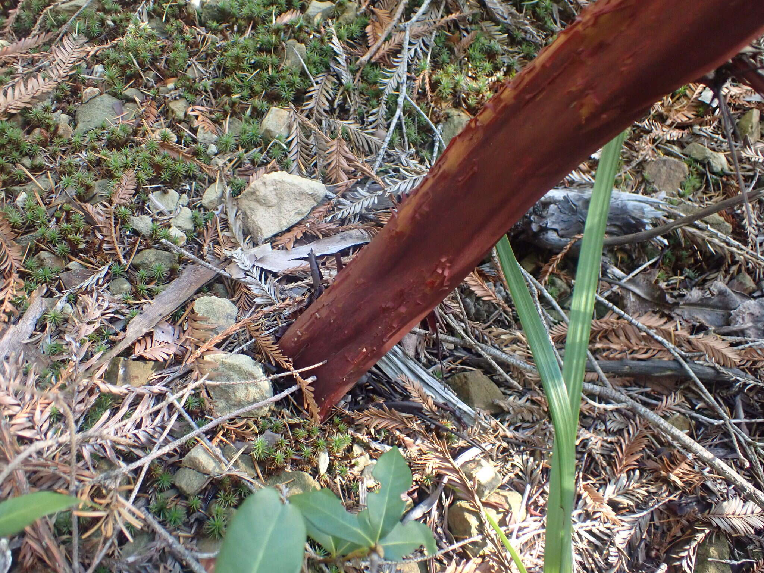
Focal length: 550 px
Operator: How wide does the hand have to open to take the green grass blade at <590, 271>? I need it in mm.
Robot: Just about 12mm.
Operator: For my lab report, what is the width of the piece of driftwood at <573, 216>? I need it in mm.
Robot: Around 34mm across.
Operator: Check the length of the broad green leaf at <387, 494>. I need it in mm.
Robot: I make the broad green leaf at <387, 494> about 40mm.
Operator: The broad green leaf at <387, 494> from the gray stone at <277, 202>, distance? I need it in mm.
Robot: They're about 245mm apart.
